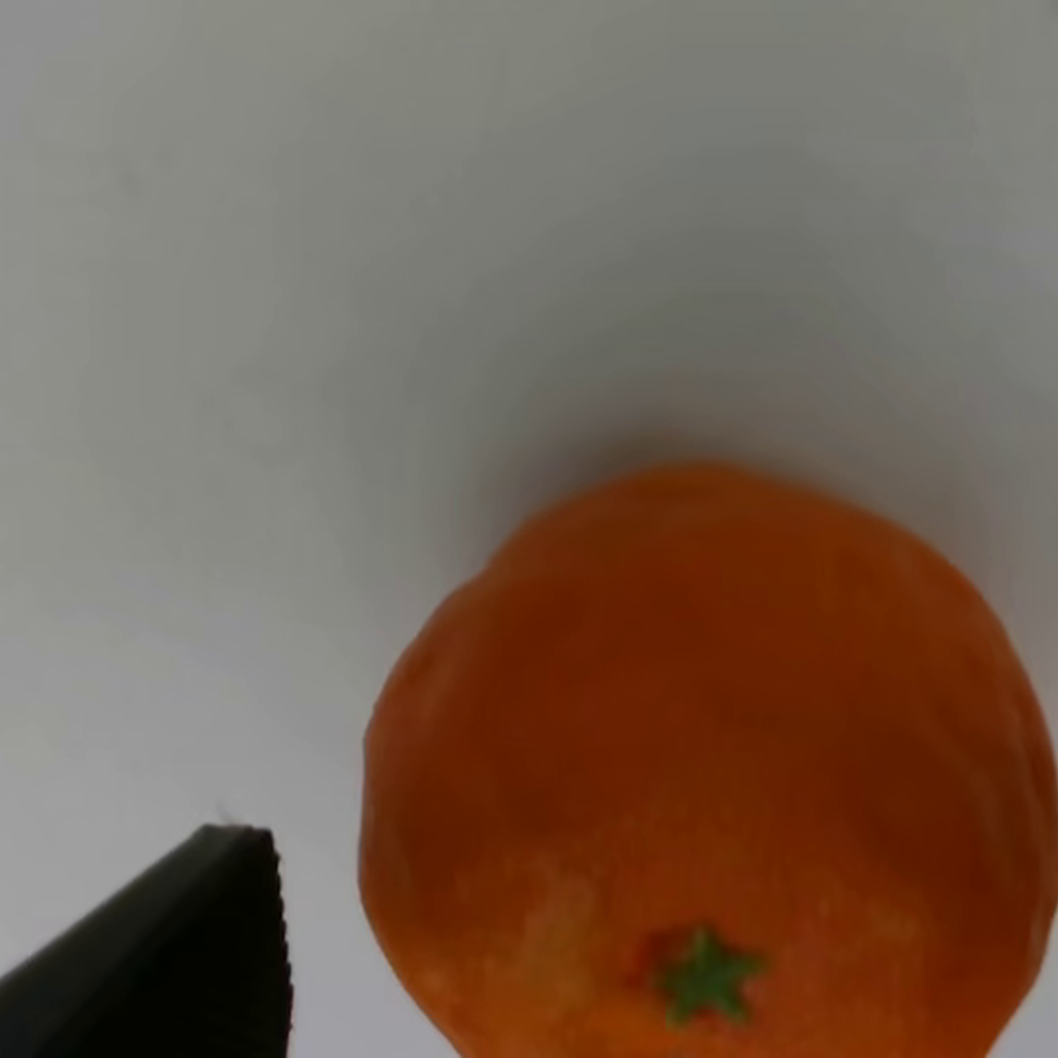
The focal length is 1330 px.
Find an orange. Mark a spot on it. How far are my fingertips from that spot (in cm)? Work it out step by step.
Where the fingertips would meet: at (711, 865), depth ≈ 12.4 cm
Orange: at (710, 750), depth ≈ 12.5 cm
Ahead = object depth - fingertip depth = 12.5 - 12.4 = 0.1 cm
Right of the fingertips ≈ 0.0 cm
Down from the fingertips ≈ -1.0 cm
Distance = √(ahead² + right² + down²) = √(0.1² + 0.0² + (-1.0)²) = 1.0 cm
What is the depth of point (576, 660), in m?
0.132
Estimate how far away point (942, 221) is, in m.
0.154
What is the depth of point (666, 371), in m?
0.163
